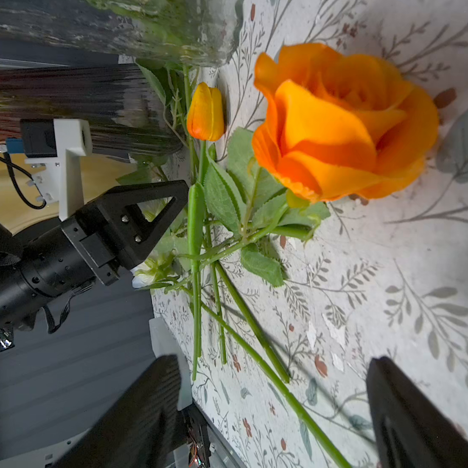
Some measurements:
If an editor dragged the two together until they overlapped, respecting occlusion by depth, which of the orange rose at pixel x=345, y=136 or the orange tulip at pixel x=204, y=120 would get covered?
The orange tulip.
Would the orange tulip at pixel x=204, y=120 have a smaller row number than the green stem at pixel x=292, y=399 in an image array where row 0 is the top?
Yes.
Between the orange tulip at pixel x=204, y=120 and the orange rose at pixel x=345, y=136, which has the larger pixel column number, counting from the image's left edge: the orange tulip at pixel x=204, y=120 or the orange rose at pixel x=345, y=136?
The orange rose.
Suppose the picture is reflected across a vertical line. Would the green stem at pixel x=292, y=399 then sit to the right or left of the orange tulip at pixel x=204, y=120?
Left.
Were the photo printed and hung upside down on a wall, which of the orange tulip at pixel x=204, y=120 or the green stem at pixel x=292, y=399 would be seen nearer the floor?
The orange tulip.
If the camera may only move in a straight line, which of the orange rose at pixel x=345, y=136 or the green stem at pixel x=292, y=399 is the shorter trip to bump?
The orange rose.
